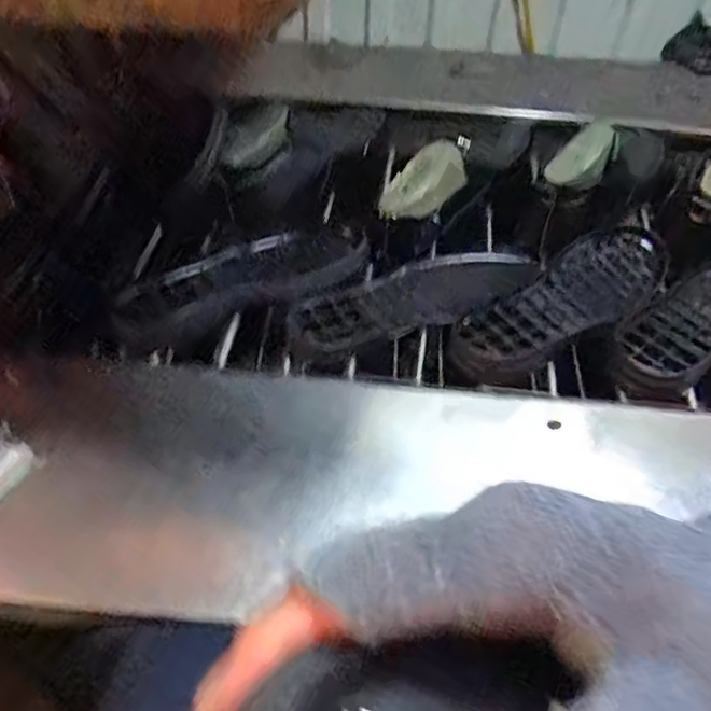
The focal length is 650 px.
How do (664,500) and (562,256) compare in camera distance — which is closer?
(664,500)

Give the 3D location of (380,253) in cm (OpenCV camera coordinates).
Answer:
(2.9, -11.7, 74.3)

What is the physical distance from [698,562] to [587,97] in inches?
39.18

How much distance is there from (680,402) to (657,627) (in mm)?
511

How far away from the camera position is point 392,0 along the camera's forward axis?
40.74 inches

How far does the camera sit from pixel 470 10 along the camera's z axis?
1018 millimetres

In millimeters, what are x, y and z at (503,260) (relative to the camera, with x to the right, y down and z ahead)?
(165, -106, 718)

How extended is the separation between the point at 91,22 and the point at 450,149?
18.97 inches

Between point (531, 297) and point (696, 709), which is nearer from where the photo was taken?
point (696, 709)

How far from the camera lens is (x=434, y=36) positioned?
1.075 metres

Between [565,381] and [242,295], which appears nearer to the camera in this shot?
[565,381]

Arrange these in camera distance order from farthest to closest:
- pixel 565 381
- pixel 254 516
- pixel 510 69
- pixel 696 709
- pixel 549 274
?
pixel 510 69
pixel 549 274
pixel 565 381
pixel 254 516
pixel 696 709

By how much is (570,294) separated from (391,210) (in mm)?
216

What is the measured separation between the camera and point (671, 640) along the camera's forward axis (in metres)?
0.152

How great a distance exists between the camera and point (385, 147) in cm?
86.9

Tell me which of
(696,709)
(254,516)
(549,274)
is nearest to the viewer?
(696,709)

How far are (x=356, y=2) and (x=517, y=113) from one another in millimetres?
390

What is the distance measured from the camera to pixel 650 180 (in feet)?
2.558

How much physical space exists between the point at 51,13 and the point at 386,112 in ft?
1.928

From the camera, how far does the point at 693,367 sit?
0.601 metres

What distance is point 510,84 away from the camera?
101.6cm

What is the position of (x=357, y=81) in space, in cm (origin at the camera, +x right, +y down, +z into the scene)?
(0.3, -42.8, 100.8)

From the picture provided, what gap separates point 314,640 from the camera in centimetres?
14.2
